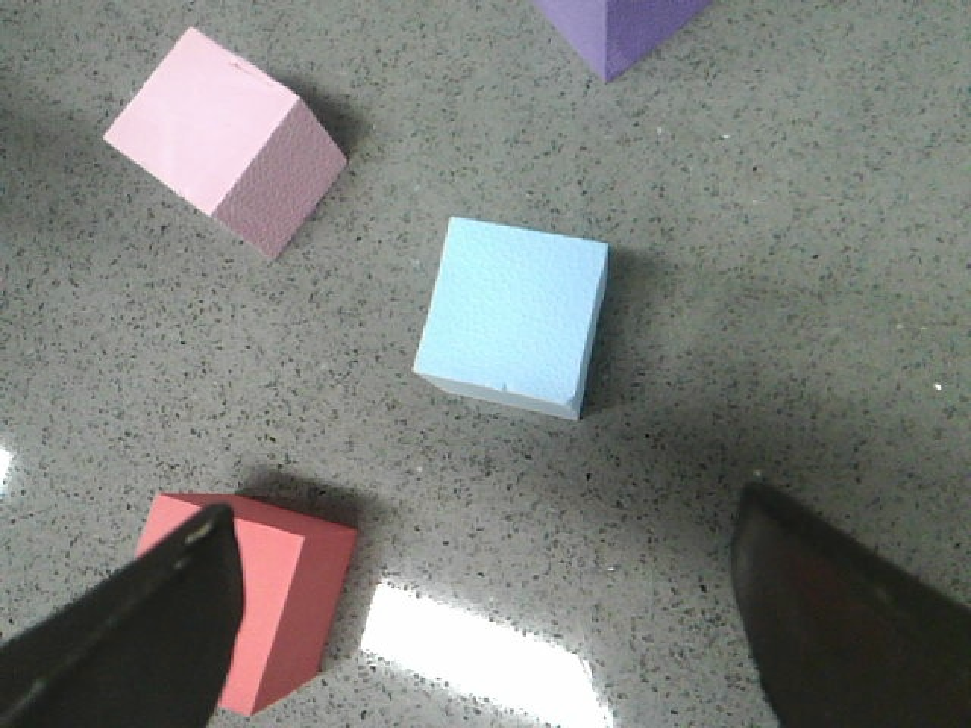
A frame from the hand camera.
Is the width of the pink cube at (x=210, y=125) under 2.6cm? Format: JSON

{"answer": false}

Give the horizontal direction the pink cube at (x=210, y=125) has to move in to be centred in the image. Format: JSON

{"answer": "right"}

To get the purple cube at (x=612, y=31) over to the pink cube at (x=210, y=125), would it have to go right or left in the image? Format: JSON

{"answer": "left"}

